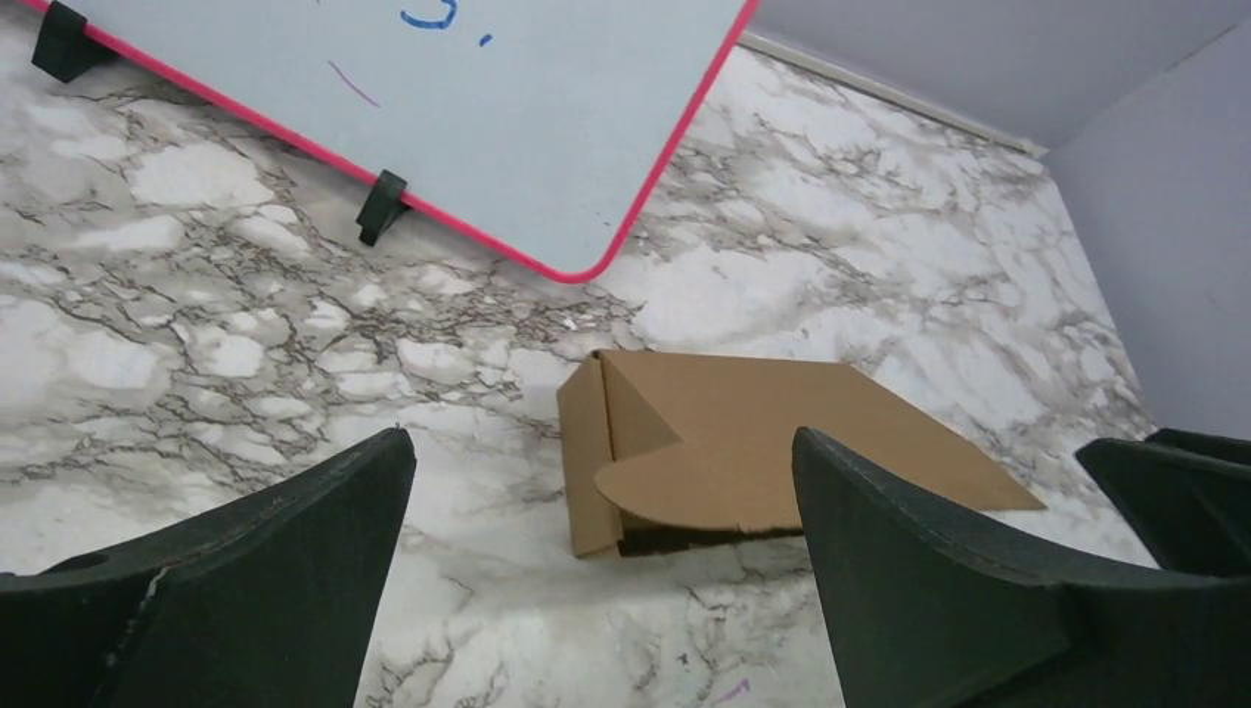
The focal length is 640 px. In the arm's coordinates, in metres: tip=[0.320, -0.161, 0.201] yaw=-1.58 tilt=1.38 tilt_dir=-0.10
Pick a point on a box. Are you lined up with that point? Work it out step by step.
Box: pixel (767, 443)
Spot straight below the gripper: (437, 568)
Offset right in the image ≈ 0.110 m
Offset up in the image ≈ 0.042 m
Image right, in the arm's axes = (cos(yaw), sin(yaw)) = (cos(-1.58), sin(-1.58)) = (-0.009, -1.000)
Image up, in the arm's axes = (-sin(yaw), cos(yaw)) = (1.000, -0.009)
Move = offset right × image right + offset up × image up = 0.110 × (-0.009, -1.000) + 0.042 × (1.000, -0.009) = (0.041, -0.110) m
Goal = tip + move = (0.320, -0.161) + (0.041, -0.110) = (0.361, -0.271) m
Distance to move = √(0.041² + (-0.110)²) = 0.117 m
Lined up (within 0.02 m)? 0.117 ≥ 0.02, so no
